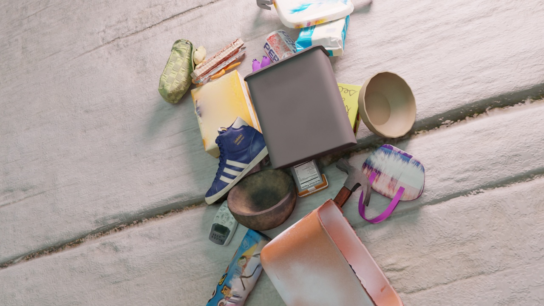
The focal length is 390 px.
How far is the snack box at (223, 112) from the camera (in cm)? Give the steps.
Edges: (194, 88), (217, 157)
Physical size: about 19.5 cm
Size in pixels = sqrt((217 - 194)^2 + (157 - 88)^2) = 73 px
Distance from the camera = focal length * physical size / size in pixels = 390 * 19.5 / 73 = 104.2 cm
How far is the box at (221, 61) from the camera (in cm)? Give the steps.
Edges: (192, 78), (244, 43)
Physical size: about 17.2 cm
Size in pixels = sqrt((244 - 192)^2 + (78 - 43)^2) = 63 px
Distance from the camera = focal length * physical size / size in pixels = 390 * 17.2 / 63 = 106.5 cm
